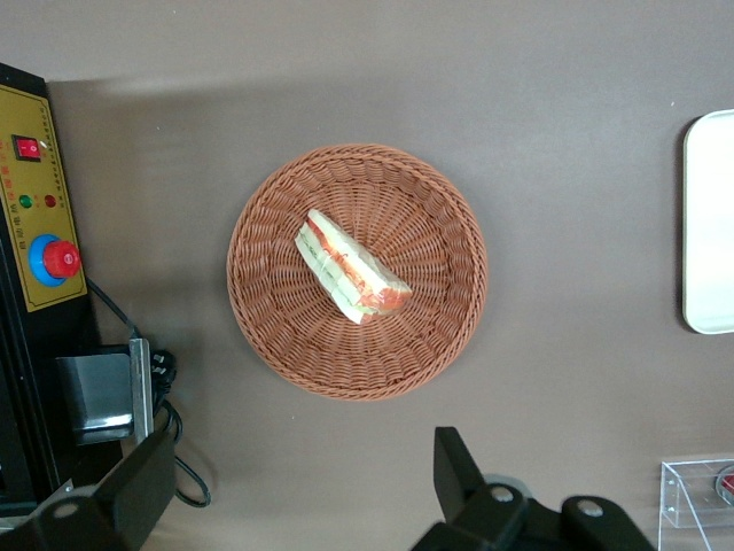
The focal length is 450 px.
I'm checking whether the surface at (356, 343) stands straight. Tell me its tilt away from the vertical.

88°.

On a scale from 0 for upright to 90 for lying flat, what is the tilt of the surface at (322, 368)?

34°.

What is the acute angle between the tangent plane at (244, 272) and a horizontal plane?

62°.

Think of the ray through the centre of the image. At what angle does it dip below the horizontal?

80°.

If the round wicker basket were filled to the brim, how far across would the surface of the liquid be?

0.274 metres.

